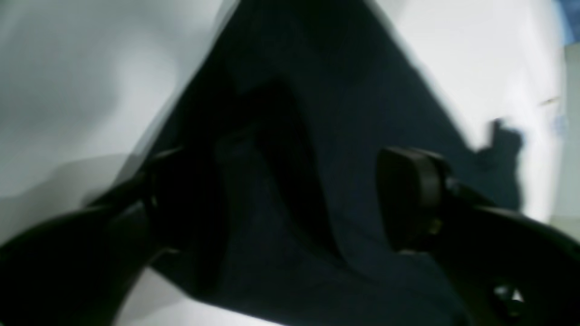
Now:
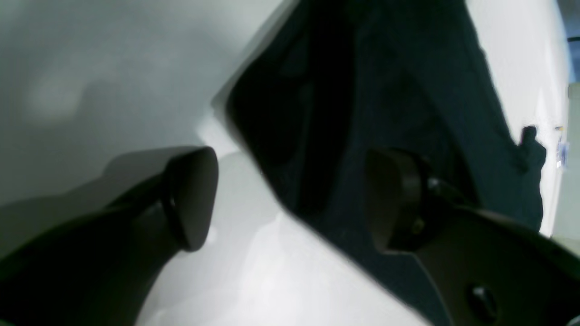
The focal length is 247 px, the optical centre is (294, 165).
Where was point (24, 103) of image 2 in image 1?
out of view
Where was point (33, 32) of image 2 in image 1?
out of view
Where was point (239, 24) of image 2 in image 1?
[135, 142]
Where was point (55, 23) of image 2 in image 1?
out of view
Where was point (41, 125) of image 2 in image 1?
out of view
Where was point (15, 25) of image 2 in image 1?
out of view
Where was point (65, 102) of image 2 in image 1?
out of view
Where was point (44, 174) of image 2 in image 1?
out of view
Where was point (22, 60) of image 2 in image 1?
out of view
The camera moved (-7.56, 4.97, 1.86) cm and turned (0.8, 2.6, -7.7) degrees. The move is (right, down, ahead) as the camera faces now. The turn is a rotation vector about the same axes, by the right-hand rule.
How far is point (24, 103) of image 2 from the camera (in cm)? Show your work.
Same point in image 1: out of view, so can't triangulate
Estimated depth ≈ 8.6 cm
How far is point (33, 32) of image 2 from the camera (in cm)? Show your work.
Same point in image 1: out of view, so can't triangulate
Estimated depth ≈ 8.8 cm
